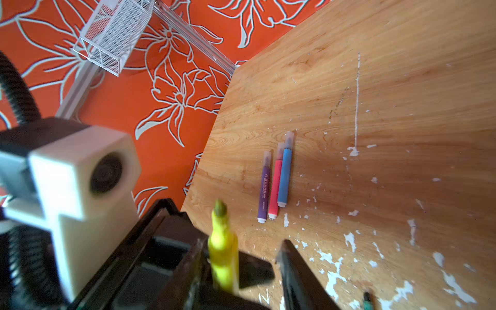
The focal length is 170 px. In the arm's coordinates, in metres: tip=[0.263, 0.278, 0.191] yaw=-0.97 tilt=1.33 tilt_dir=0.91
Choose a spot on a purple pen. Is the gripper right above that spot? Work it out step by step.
Purple pen: at (264, 188)
Where the gripper would land: (240, 249)
Gap right in the picture ≈ -0.124 m (as if seen from straight overhead; perspective puts the point's pixel right of the landing spot)
Gap up in the picture ≈ 0.143 m
Picture right, in the arm's axes = (cos(yaw), sin(yaw)) = (cos(-0.97), sin(-0.97)) = (0.565, -0.825)
Picture up, in the arm's axes = (-sin(yaw), cos(yaw)) = (0.825, 0.565)
Move = gap right × picture right + gap up × picture up = -0.124 × (0.565, -0.825) + 0.143 × (0.825, 0.565) = (0.048, 0.183) m
Target = tip + move = (0.263, 0.278) + (0.048, 0.183) = (0.311, 0.461) m
Distance to move = √(0.048² + 0.183²) = 0.189 m
Lined up (within 0.02 m)? 0.189 ≥ 0.02, so no
